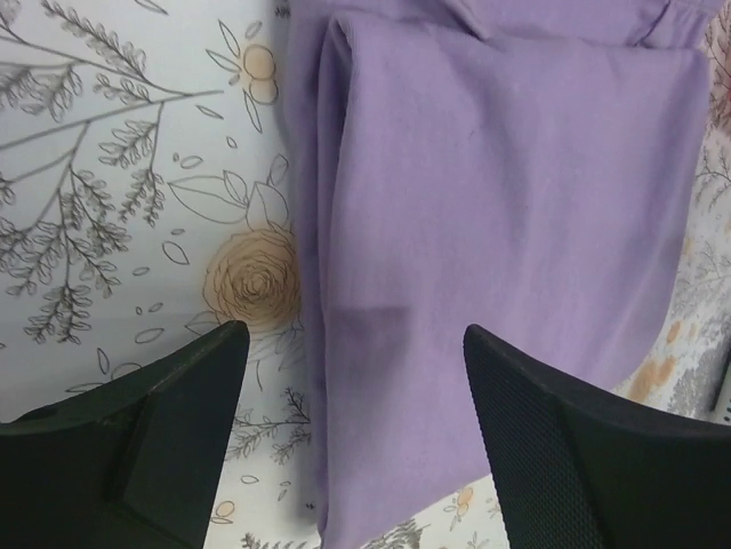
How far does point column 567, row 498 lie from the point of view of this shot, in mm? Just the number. 75
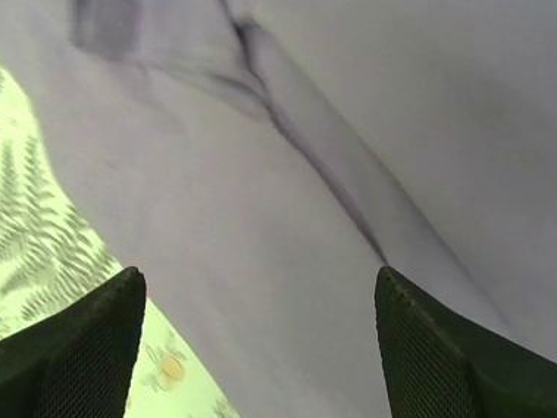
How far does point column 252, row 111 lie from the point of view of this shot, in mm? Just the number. 236
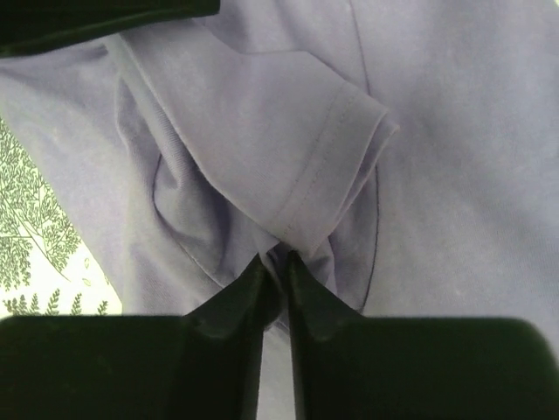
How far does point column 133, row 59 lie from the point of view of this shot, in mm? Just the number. 119
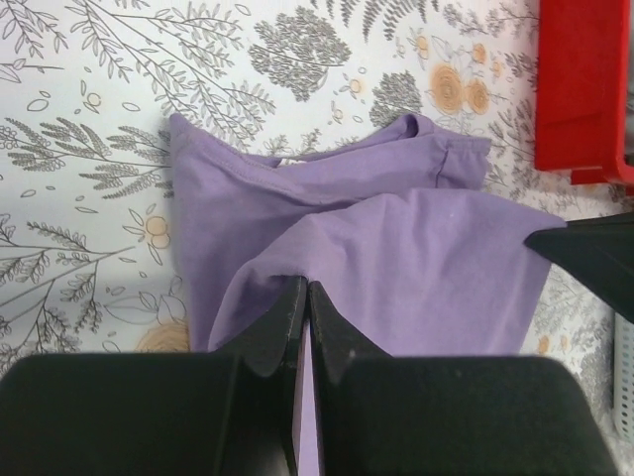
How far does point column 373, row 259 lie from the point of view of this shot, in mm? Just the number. 233
